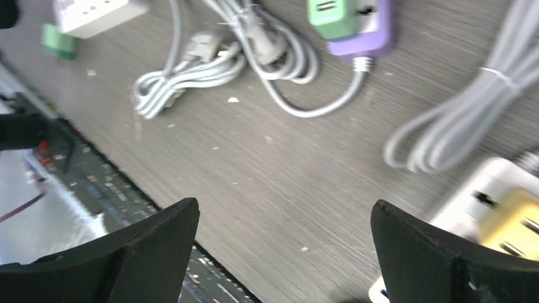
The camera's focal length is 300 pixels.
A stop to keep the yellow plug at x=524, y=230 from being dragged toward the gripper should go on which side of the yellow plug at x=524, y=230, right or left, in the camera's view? Left.
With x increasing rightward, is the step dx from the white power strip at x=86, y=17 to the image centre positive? Yes.
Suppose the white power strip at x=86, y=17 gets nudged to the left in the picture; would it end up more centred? No.
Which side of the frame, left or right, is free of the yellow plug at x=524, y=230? Left.
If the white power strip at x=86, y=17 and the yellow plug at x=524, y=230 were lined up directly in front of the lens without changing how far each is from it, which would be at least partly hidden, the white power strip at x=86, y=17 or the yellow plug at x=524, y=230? The white power strip.
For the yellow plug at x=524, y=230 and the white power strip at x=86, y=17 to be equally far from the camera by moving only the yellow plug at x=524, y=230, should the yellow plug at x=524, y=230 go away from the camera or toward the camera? Away from the camera.
